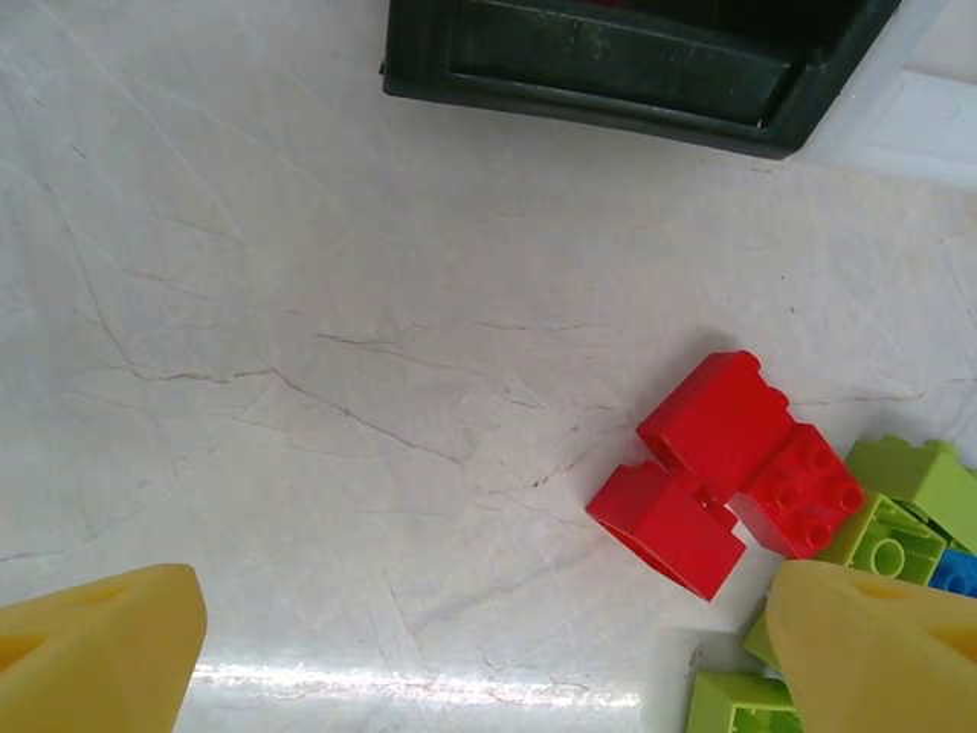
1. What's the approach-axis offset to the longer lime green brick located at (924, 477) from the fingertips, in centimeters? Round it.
8 centimeters
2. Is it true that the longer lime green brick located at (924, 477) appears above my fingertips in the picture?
Yes
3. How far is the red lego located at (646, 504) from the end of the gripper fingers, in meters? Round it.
0.08 meters
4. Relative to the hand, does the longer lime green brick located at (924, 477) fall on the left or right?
Right
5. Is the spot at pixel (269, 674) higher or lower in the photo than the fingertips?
Lower
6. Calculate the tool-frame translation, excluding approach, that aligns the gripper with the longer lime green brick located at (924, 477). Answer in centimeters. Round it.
Right 14 centimeters; down 4 centimeters
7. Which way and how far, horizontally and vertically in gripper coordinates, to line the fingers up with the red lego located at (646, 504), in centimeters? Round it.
Right 4 centimeters; down 3 centimeters
